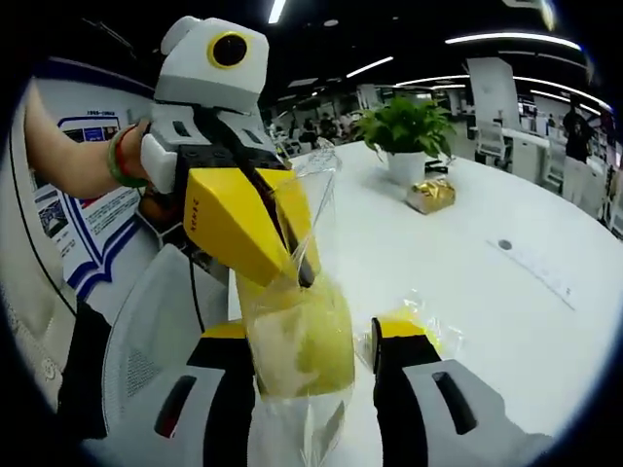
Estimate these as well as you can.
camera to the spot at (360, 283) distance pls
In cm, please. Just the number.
36.2

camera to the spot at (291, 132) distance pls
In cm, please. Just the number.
521.8

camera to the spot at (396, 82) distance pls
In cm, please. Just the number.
394.8

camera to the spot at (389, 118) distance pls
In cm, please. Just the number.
57.4

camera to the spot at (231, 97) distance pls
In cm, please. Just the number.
11.2

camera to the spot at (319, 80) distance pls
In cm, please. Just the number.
451.3

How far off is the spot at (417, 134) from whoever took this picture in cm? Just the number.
54.8

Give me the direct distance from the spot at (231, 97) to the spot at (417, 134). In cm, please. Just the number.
62.3

